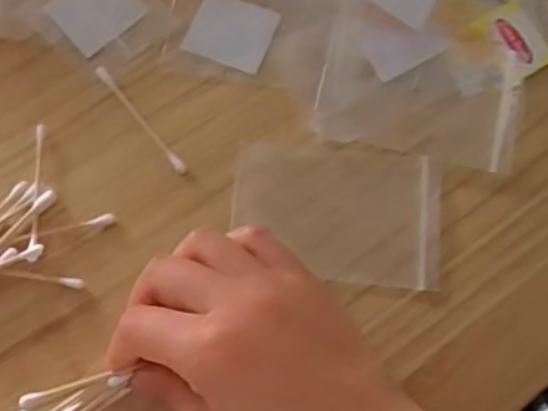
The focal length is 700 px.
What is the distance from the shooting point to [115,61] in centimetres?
35.5

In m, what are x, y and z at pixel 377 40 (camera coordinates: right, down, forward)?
(0.054, -0.085, 0.369)

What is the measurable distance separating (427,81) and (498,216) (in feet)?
0.254

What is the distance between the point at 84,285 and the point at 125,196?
47 mm

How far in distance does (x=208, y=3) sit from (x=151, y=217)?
0.121 metres

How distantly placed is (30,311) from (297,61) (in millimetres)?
179

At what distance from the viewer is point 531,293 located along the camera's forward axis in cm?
33.4

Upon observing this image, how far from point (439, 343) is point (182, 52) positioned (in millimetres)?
190

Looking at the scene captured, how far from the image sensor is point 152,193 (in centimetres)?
33.5

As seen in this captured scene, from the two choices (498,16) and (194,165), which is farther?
(498,16)

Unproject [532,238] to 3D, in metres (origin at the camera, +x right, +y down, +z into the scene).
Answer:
(0.123, 0.016, 0.342)

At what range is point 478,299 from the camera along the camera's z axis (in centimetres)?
33.1

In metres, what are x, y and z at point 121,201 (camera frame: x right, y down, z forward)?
(-0.073, -0.002, 0.331)

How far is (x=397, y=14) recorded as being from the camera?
0.374 meters

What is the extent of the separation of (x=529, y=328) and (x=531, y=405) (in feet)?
0.113

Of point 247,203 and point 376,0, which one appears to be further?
point 376,0

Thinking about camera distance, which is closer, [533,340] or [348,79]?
[533,340]

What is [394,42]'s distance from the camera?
371mm

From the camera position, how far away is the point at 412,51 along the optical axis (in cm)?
37.0

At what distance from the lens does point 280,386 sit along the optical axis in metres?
0.240

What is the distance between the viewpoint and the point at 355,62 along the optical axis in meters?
0.364
